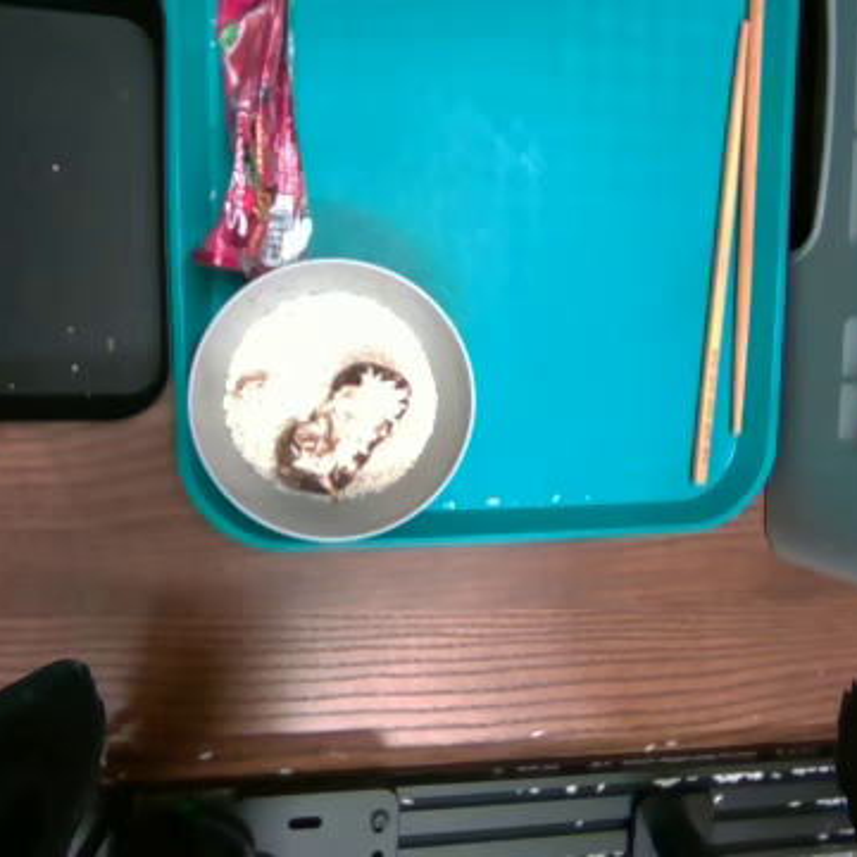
* **the bowl seen at 310,520 - width (cm):** 12.4
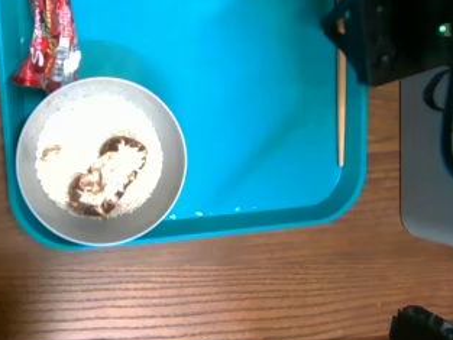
* **the white bowl seen at 81,229 - width (cm):** 12.3
